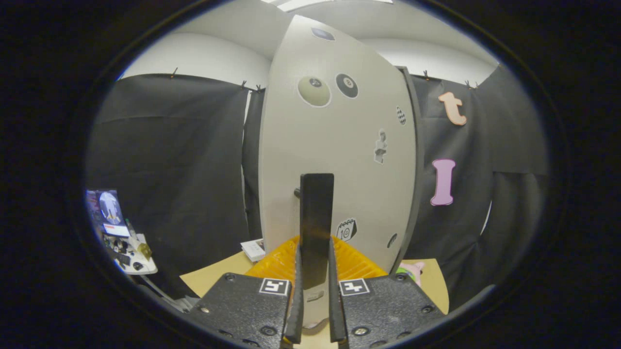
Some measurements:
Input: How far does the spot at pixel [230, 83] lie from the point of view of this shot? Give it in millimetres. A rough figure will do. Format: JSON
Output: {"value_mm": 907}
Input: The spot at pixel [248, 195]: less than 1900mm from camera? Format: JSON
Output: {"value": true}
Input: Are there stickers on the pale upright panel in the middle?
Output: Yes, several stickers are on the pale panel.
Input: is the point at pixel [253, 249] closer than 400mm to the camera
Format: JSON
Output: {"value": false}
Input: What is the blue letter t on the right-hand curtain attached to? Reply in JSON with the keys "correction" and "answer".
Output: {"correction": "The letter t is peach-coloured, not blue.", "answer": "It appears on the dark curtain."}
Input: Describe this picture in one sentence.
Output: A wide-angle view looks past a dark gripper towards a pale upright panel with stickers, with black curtains on both sides and large letter shapes on the right.
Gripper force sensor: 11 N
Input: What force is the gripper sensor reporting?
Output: 11 N
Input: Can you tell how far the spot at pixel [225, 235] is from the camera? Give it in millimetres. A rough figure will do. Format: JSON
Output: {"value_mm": 979}
